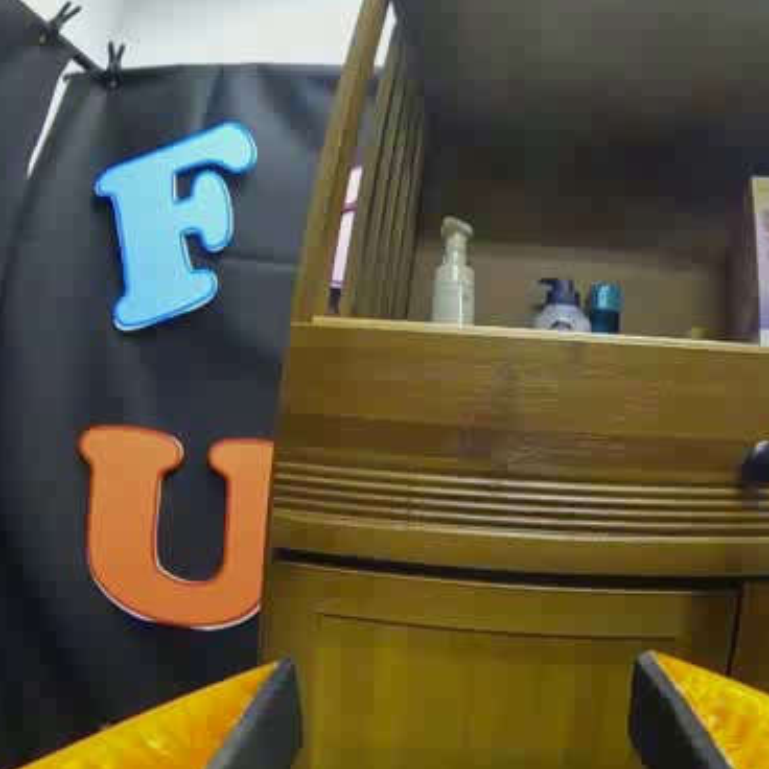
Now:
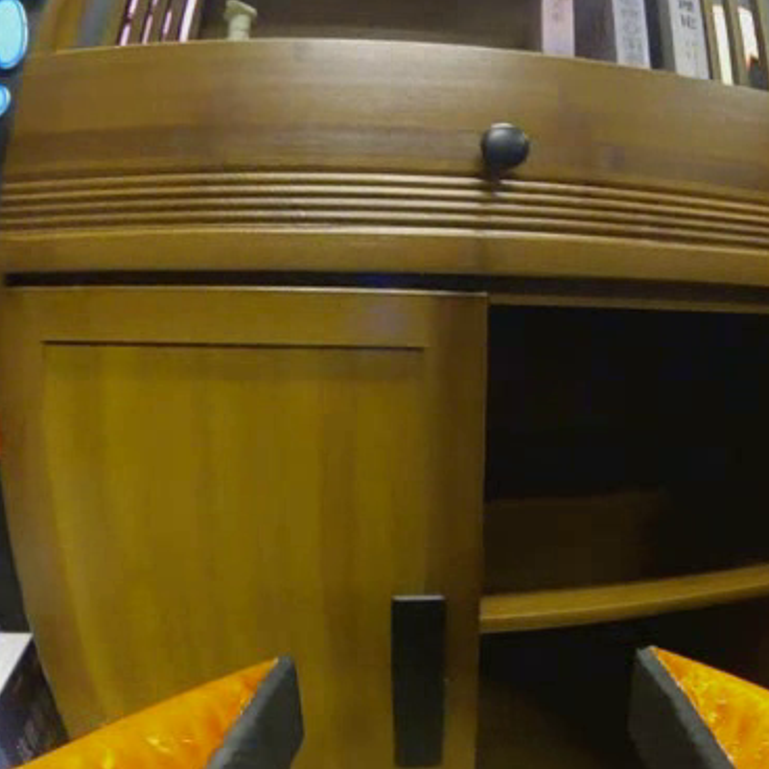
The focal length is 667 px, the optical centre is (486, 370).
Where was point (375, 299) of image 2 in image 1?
[637, 599]
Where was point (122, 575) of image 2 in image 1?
out of view
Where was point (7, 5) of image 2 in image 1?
[209, 180]
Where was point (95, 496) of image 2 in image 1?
[355, 743]
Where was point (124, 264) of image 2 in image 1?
[407, 555]
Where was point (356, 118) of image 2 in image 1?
[629, 424]
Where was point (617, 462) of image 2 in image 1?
out of view
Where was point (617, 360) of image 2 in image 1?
out of view
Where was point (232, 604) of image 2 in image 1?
out of view
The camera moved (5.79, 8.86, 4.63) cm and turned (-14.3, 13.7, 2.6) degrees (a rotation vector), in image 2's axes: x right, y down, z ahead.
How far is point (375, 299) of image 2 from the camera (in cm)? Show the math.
Same point in image 1: (637, 599)
Lens distortion: too large to triangulate
Estimated depth: about 32.3 cm
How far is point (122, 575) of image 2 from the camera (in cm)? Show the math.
Same point in image 1: out of view, so can't triangulate
Estimated depth: about 31.2 cm
